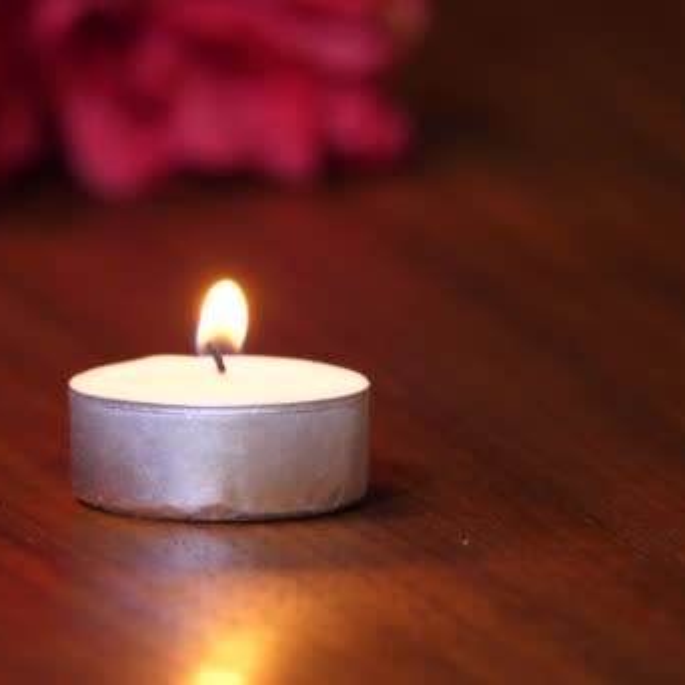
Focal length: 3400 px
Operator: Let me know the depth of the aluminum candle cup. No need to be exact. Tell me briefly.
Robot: Around 17 inches.
